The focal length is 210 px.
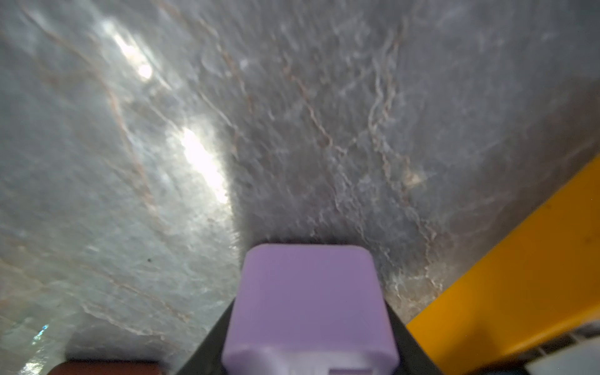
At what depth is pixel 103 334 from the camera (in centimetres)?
11.4

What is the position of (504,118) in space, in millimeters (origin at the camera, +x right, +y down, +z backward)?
(58, -18, -60)

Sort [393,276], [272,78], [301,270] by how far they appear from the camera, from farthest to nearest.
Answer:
[393,276] > [301,270] > [272,78]

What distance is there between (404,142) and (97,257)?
0.115 m

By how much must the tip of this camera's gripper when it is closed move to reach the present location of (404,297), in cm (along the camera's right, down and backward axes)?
(5.7, 0.8, -2.1)

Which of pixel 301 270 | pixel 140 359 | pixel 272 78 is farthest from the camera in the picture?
pixel 140 359

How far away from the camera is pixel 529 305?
3.12 inches

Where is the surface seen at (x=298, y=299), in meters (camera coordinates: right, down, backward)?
(-0.001, 0.034, -0.067)

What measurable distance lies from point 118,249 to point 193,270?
0.028 m

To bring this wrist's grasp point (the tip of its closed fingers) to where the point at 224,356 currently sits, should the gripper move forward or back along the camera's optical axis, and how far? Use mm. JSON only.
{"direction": "back", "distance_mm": 35}

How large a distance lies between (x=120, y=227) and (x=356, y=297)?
83mm

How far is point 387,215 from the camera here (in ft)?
0.257

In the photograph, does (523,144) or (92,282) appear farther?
(92,282)

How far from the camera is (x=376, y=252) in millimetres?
91

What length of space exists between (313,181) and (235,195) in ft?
0.084

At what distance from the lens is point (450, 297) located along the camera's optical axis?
11.2 cm

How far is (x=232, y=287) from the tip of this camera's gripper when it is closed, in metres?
0.033

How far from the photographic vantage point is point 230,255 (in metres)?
0.085

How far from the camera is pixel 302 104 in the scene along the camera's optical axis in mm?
54

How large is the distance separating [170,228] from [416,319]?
147 millimetres

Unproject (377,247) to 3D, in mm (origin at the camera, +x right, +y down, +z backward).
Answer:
(32, 25, -89)

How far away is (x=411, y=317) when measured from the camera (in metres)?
0.132

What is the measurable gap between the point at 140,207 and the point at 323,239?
0.064 m

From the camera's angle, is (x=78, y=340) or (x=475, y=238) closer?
(x=475, y=238)

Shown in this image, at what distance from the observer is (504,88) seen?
2.17 inches

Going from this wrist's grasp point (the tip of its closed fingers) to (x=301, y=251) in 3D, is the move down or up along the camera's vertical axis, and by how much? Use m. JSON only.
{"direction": "up", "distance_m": 0.027}

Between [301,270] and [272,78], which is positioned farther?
[301,270]
